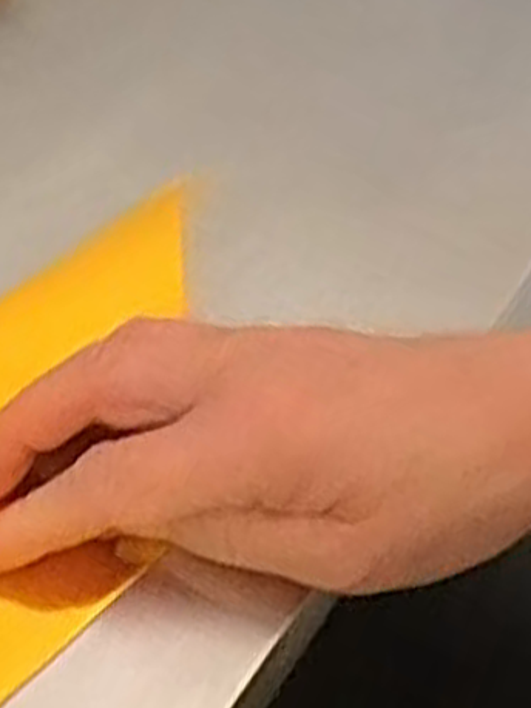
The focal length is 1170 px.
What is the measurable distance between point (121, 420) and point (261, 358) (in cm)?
4.1

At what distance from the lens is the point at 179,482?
0.290 meters

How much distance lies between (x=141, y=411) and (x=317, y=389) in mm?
49

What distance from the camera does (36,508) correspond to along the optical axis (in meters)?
0.302

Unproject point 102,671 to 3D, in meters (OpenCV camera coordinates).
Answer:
(-0.041, 0.080, 0.299)

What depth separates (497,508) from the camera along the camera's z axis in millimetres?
289

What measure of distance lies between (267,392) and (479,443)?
0.173ft

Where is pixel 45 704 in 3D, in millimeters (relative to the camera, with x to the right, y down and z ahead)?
(-54, 86, 291)

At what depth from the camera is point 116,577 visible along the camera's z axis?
0.317 metres

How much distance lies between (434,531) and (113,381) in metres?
0.090

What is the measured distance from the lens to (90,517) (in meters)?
0.298

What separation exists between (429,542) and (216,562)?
5.7 cm

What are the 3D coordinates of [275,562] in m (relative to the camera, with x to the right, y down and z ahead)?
(0.002, 0.053, 0.300)

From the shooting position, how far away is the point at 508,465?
0.287m

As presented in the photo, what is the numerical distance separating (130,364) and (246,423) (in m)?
0.040

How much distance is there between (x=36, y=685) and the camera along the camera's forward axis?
0.964 ft

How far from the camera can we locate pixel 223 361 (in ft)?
0.988

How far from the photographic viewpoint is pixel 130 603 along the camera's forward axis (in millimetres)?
310
